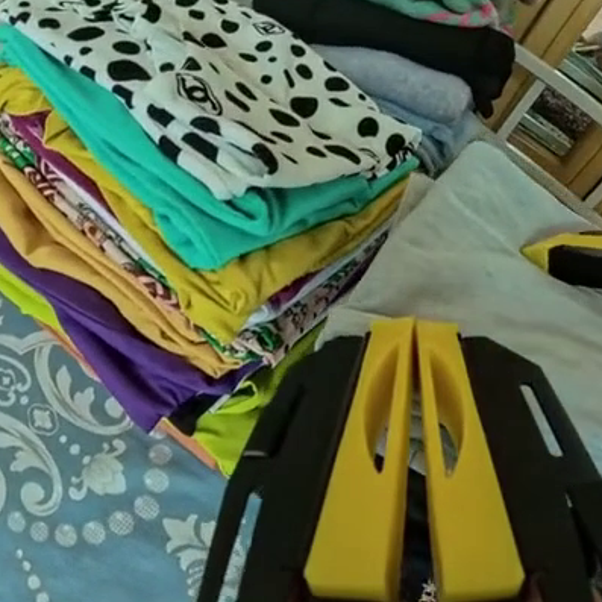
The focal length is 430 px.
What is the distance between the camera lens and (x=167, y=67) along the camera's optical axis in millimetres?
445

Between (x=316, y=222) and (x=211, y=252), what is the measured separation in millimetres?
167

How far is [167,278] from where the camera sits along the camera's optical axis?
416 millimetres

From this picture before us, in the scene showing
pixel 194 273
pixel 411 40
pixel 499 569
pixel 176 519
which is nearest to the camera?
pixel 499 569

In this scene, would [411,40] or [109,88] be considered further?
[411,40]

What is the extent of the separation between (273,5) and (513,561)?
1.065 meters

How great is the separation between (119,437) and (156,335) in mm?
235

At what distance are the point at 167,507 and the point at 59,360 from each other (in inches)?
11.30

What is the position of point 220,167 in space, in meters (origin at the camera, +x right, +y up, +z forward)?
(-0.074, 0.117, 0.375)

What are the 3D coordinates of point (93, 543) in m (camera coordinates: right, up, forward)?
(-0.304, -0.313, 0.505)

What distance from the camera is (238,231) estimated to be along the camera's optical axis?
15.35 inches

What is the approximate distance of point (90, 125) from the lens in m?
0.424

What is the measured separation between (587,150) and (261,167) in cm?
170.4

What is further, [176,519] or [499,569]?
[176,519]

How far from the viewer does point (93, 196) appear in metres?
0.464

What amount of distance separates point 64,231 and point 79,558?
415 mm

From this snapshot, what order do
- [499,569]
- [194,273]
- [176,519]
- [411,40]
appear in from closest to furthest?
[499,569] < [194,273] < [176,519] < [411,40]

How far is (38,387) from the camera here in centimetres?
61.3

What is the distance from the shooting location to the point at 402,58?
848 mm

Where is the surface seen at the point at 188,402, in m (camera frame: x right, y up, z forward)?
(-0.136, -0.116, 0.498)

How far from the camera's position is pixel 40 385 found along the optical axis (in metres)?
0.614

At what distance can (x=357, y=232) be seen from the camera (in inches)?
23.82
